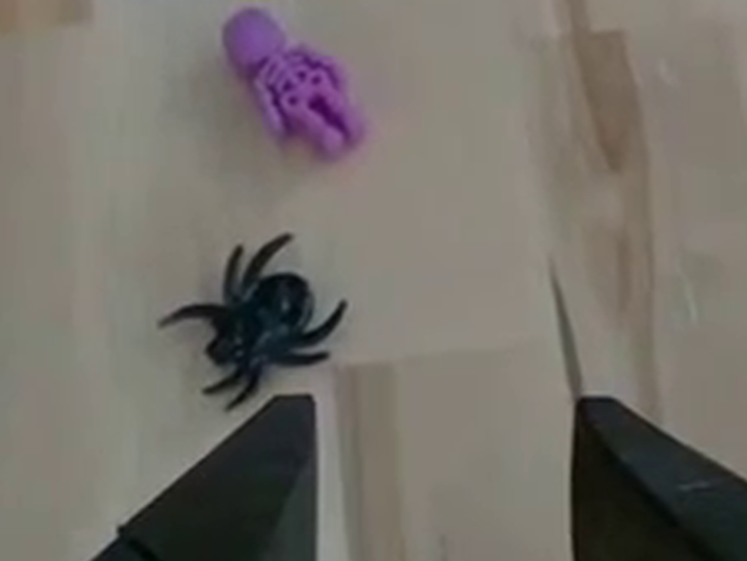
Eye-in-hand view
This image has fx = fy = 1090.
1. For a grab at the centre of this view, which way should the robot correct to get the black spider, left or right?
left
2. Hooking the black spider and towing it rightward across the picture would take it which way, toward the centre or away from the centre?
toward the centre
